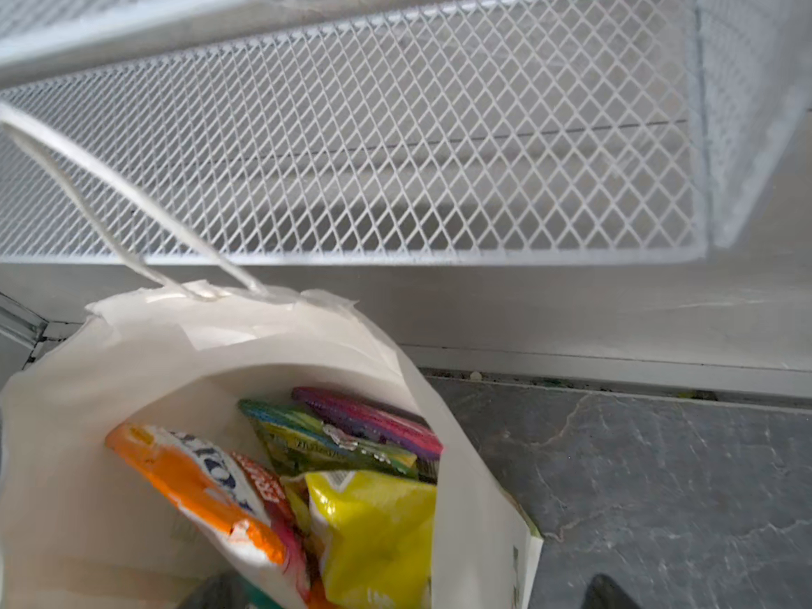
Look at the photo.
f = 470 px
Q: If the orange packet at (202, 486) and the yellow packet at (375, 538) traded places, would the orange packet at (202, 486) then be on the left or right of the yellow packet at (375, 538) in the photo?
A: right
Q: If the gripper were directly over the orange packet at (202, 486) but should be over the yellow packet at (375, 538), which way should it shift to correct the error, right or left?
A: right
